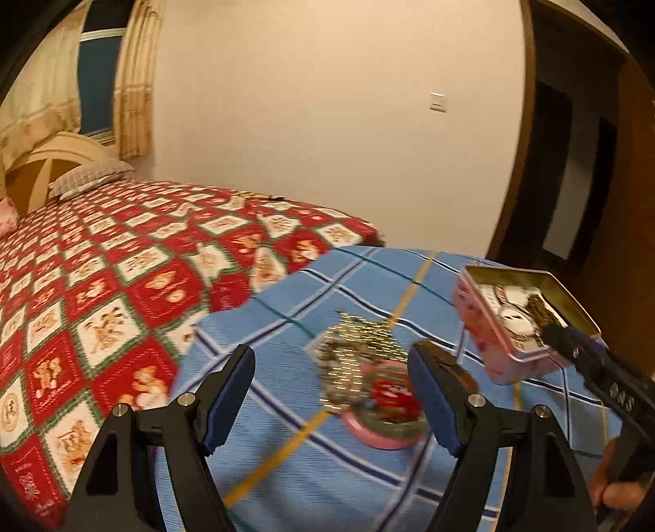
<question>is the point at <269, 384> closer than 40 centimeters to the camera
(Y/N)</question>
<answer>Y.</answer>
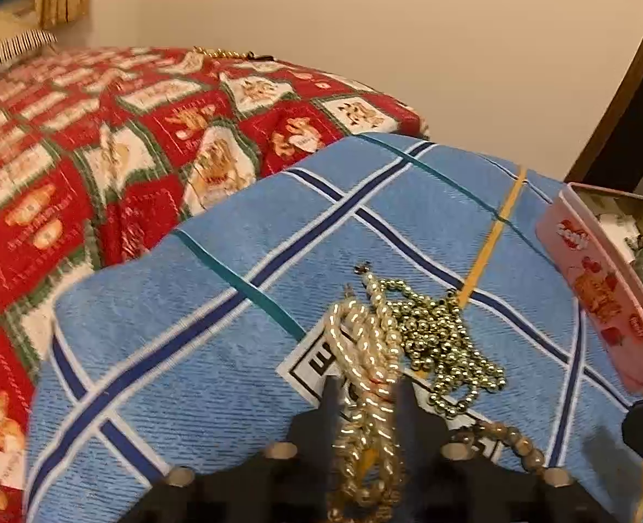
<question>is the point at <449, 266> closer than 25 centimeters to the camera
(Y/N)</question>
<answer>Y.</answer>
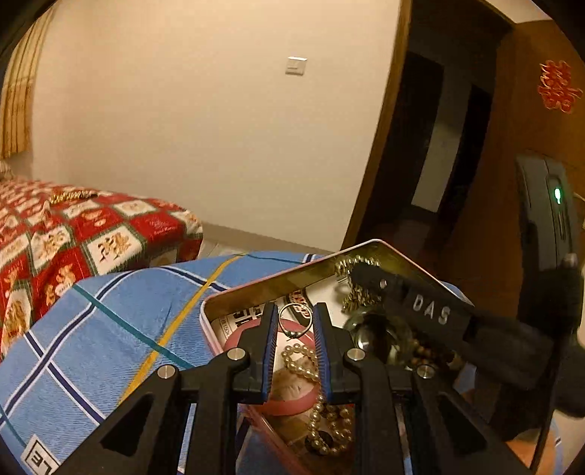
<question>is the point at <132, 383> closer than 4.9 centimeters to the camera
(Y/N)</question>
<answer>N.</answer>
